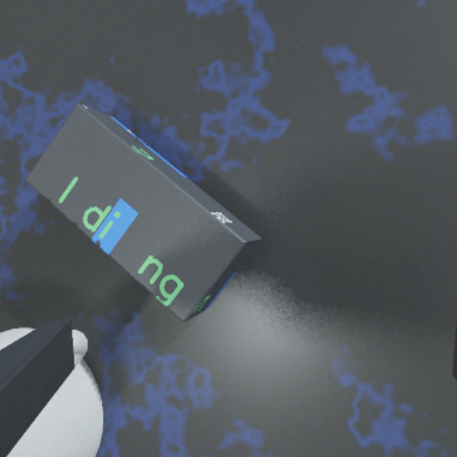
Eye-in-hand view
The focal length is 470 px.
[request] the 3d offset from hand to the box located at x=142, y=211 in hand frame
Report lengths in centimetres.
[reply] left: 4.7 cm / up: 2.8 cm / forward: 5.6 cm
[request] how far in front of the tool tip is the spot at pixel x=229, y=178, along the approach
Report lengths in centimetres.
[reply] about 8.2 cm
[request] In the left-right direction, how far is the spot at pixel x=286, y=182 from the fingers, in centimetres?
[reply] right: 1.0 cm
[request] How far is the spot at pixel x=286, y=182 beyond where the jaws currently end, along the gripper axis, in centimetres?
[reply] about 7.7 cm
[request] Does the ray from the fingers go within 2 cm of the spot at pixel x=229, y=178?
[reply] no
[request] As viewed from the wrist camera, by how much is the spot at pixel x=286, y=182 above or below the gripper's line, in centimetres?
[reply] up: 3.6 cm
